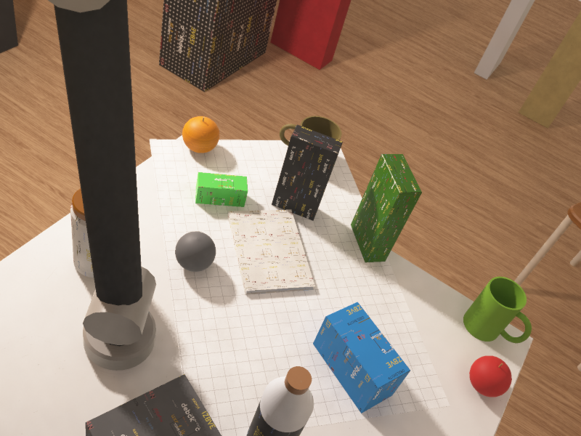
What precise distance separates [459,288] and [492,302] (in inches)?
56.39

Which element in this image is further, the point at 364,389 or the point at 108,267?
the point at 364,389

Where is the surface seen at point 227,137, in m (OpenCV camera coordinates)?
(-0.275, -0.352, 2.680)

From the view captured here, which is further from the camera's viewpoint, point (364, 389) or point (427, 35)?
point (427, 35)

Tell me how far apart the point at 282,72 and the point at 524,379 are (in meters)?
1.842

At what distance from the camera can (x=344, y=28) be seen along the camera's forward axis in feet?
11.674

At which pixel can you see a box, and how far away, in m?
(306, 171), 1.082 m

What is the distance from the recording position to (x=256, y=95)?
2.934 meters

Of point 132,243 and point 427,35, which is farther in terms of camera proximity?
point 427,35

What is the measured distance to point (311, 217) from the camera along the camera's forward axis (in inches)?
45.38

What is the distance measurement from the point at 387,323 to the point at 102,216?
552mm

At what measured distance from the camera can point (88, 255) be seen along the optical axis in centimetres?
92.0

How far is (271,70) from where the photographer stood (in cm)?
310.1

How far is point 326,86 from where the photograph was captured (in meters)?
3.119

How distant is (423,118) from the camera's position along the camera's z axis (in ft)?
10.217

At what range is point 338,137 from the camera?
1.245 meters

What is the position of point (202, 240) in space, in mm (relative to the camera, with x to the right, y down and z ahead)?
(-142, 36, 982)

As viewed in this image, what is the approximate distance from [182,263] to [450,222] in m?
1.858
